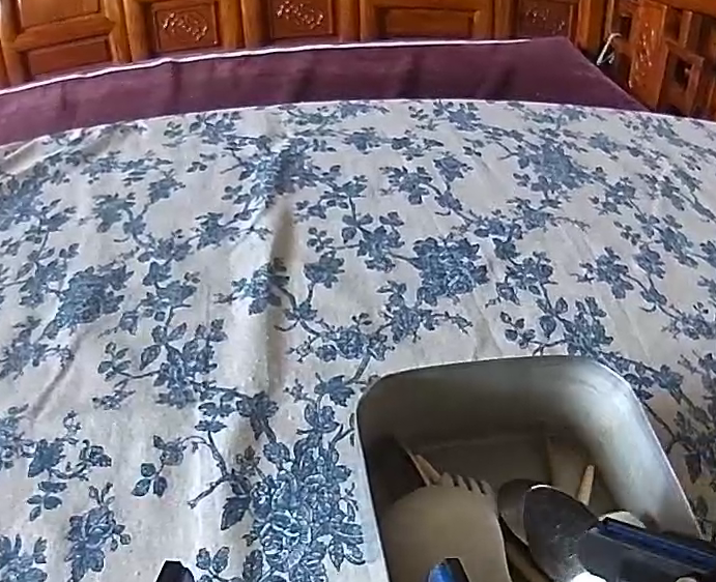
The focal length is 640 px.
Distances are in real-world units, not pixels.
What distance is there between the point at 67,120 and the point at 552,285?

roughly 818 mm

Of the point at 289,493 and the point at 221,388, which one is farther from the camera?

the point at 221,388

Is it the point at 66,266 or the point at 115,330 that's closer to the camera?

the point at 115,330

